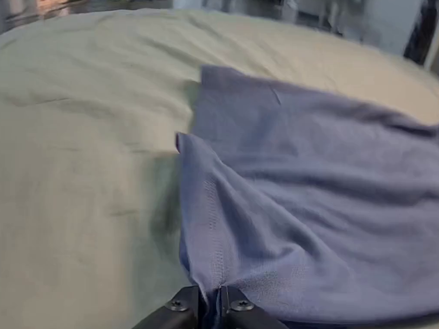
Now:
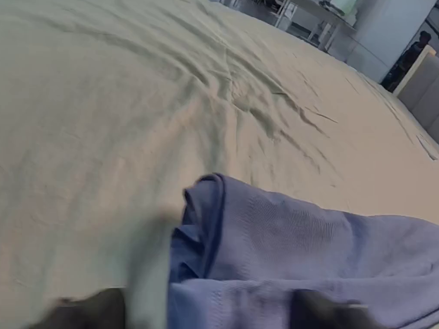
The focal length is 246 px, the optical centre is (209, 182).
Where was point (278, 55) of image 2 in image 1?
[294, 58]
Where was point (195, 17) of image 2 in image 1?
[184, 36]
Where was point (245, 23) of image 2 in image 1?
[247, 27]
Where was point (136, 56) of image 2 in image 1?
[94, 124]
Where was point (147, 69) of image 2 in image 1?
[107, 145]
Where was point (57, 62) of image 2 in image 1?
out of view
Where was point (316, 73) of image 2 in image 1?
[344, 68]
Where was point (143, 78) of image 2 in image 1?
[100, 164]
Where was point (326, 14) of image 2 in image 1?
out of view
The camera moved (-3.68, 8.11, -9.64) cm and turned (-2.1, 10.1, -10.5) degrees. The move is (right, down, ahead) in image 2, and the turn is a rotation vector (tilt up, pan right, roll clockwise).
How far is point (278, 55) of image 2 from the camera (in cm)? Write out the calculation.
In image 1: (294, 58)
Lens distortion: too large to triangulate
Depth by eye ≈ 52.9 cm
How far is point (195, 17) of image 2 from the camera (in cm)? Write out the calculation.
In image 1: (184, 36)
Lens distortion: too large to triangulate
Depth by eye ≈ 51.4 cm
